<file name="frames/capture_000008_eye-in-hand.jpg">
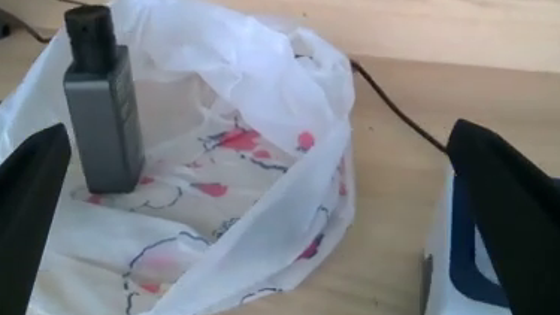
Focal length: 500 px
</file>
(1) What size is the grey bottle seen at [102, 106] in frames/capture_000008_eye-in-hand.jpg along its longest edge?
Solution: 137 mm.
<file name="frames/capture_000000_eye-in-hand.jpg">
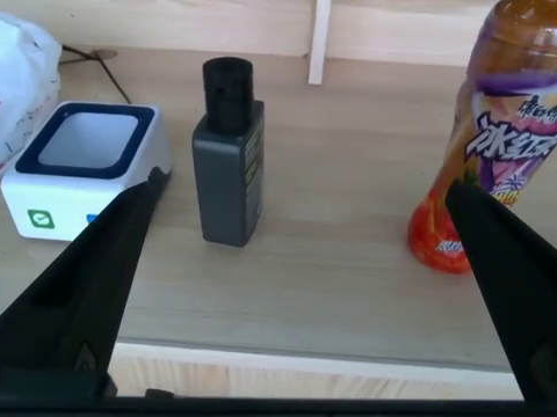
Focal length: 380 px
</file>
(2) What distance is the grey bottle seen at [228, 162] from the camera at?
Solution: 254 mm.
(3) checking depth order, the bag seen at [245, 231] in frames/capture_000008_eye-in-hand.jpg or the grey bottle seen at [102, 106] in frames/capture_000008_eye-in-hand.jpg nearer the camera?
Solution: The bag.
